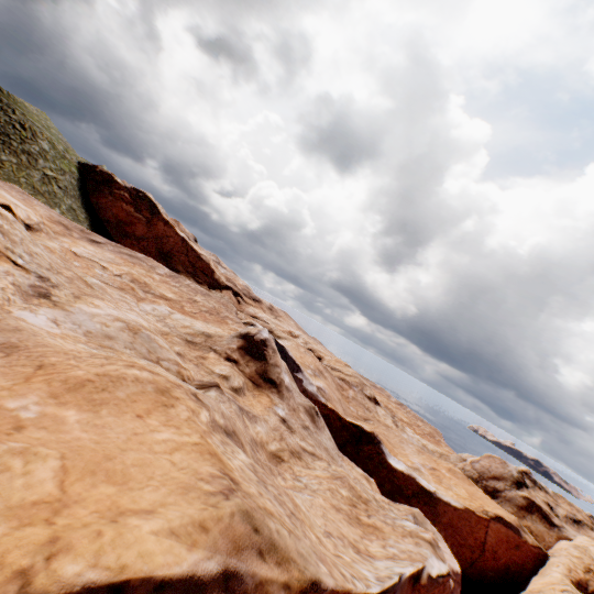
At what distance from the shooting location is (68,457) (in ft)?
19.1

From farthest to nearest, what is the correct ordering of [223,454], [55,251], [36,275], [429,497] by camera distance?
[429,497] > [55,251] > [36,275] > [223,454]

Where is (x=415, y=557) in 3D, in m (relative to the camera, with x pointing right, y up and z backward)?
(4.01, -8.93, -12.22)

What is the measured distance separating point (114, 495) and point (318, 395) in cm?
2458

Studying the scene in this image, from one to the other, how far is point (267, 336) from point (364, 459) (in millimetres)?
13112

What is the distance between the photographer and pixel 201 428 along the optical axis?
8805 mm

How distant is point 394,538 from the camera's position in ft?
42.6

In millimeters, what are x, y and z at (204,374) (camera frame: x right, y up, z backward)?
(-4748, -3957, -17524)

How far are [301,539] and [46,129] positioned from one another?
185 feet

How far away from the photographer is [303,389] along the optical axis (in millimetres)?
29498

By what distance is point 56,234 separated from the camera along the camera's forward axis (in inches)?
1072

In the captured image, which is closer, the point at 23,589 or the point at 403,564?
the point at 23,589

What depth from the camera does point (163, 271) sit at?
32828 millimetres

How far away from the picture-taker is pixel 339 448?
29.1 m

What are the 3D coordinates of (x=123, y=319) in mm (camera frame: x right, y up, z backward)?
(-7681, -1021, -15089)

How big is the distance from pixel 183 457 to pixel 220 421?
11.3 feet

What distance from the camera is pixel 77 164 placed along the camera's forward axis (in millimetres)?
45220

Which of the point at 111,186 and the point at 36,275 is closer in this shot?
the point at 36,275

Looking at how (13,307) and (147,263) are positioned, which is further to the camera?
(147,263)

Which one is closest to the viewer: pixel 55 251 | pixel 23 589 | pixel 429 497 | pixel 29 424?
pixel 23 589

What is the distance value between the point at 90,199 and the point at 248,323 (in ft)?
98.2

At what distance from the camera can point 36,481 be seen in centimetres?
517

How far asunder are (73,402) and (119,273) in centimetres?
2224
